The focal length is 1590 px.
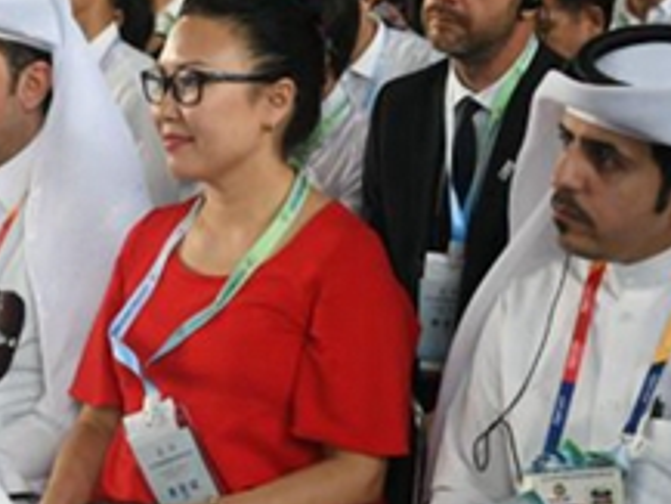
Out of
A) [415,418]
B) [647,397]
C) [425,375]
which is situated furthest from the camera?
[425,375]

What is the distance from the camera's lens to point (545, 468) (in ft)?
6.74

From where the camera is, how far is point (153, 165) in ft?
11.6

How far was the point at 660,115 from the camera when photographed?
196 cm

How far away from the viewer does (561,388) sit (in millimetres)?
2133

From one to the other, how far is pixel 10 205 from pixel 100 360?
1.30 ft

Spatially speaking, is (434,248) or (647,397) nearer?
(647,397)

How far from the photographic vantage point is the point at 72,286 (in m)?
2.60

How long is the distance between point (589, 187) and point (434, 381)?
91cm

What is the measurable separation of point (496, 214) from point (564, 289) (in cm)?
73

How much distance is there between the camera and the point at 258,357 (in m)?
2.23

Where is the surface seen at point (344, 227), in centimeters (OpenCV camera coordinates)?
(1, -4, 231)

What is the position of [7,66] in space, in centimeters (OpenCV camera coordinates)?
(-56, -32, 270)

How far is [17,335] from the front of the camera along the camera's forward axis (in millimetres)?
2595

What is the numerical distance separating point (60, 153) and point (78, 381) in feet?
1.35

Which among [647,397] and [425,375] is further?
[425,375]

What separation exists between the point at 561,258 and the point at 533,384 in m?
0.19

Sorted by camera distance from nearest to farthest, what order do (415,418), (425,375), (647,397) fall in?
(647,397) < (415,418) < (425,375)

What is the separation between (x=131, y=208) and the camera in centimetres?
269

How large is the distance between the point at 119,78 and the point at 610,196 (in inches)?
80.0

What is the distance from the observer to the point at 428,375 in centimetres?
290

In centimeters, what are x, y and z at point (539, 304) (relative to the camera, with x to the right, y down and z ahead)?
(28, 7, 222)

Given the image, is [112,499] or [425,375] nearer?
[112,499]
